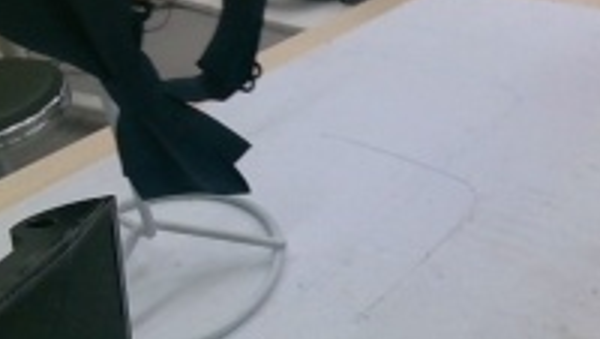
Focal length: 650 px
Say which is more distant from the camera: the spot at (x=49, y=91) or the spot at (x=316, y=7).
The spot at (x=316, y=7).
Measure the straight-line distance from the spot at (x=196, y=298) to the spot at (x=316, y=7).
Approximately 229.8 cm.
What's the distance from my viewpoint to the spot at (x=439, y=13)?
Approximately 63.4 cm.
